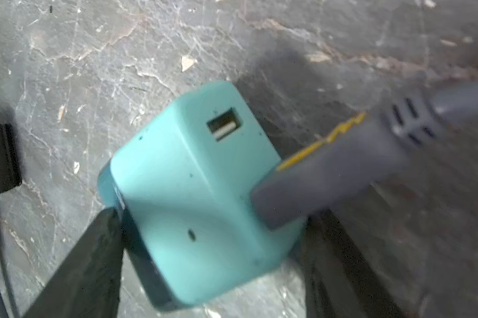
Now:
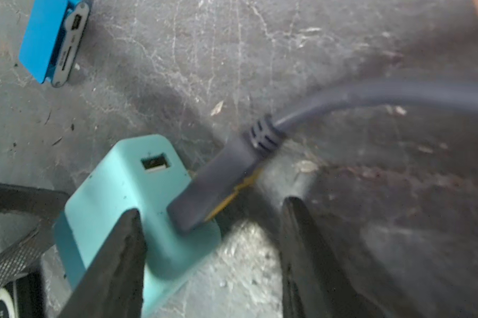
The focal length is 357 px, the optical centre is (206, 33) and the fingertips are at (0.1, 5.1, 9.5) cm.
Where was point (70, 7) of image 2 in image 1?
out of view
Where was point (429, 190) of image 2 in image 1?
[444, 82]
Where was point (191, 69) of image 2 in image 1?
out of view
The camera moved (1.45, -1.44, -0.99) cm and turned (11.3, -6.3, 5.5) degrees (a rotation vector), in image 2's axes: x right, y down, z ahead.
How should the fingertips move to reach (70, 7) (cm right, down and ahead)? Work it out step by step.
In image 1: out of view, so can't triangulate
Depth by eye ≈ 16.4 cm
Right of the camera = (x - centre x) * depth / focal length = (70 - 206) * 16.4 / 357 = -6.2 cm
Down from the camera = (y - centre y) * depth / focal length = (7 - 33) * 16.4 / 357 = -1.2 cm
From the fingertips = (right, down, depth) - fingertips = (-6.2, -1.2, 16.4) - (0.1, 5.1, 9.5) = (-6.3, -6.3, 6.9) cm
Would closing now pinch that exact spot? no
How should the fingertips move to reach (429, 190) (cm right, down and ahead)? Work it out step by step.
In image 1: (444, 82)
Lens distortion: small
Without the rotation = (444, 82) rotated by (-11.3, 6.3, -5.5) degrees = (526, 136)
Shift in x = 526 - 429 = 97 px
Pixels from centre = 526 - 206 = 320 px
Depth = (focal length * move right - pixels from centre * move ahead) / shift = (357 * 1.45 - 320 * (-0.99)) / 97 = (517.65 - (-316.8)) / 97 = 834.45 / 97 = 8.6 cm
Right of the camera ≈ 5.4 cm
Down from the camera ≈ 3.6 cm
From the fingertips = (right, down, depth) - fingertips = (5.4, 3.6, 8.6) - (0.1, 5.1, 9.5) = (5.3, -1.5, -0.9) cm
Would closing now pinch that exact spot? no
